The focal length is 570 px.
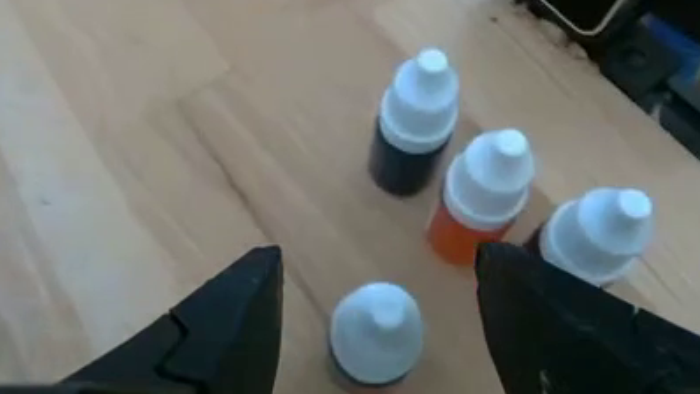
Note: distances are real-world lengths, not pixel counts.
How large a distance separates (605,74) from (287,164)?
0.329 feet

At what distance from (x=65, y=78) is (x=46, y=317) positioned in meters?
0.071

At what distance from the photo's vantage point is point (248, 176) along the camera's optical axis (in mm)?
155

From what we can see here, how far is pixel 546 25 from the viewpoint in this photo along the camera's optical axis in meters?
0.179

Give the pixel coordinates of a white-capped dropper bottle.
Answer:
(375, 333)

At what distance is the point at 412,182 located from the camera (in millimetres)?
147

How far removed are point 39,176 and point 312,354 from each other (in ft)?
0.290

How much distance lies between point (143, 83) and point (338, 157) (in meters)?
0.063

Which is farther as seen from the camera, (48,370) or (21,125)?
(21,125)

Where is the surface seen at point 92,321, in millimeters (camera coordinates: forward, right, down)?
(138, -63, 30)

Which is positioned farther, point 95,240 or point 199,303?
point 95,240

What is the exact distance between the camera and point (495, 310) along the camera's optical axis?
100 millimetres

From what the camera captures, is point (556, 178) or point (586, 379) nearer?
point (586, 379)

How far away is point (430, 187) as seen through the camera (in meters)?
0.156

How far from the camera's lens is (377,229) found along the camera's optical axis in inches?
5.95

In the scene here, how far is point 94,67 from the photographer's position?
167 mm

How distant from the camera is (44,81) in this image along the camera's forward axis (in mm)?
164

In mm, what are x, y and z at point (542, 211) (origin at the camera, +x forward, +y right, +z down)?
(156, 51, 4)
